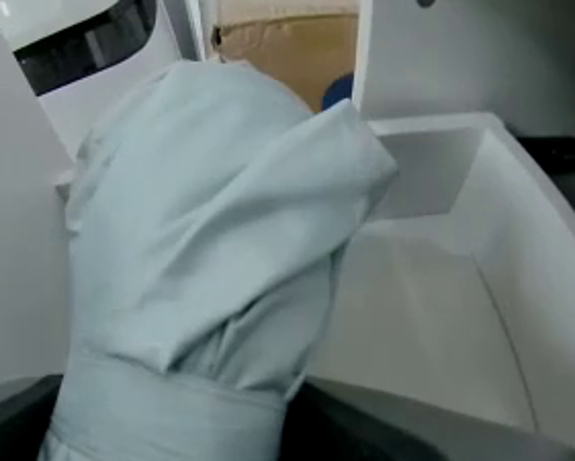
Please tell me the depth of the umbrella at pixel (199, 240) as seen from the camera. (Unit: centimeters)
6.9cm
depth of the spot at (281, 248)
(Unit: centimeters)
7.5cm
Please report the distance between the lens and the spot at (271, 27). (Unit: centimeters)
23.6cm
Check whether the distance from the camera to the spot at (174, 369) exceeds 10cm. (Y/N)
N
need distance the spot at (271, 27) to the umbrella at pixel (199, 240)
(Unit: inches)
9.4in
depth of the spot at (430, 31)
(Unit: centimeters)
16.4cm
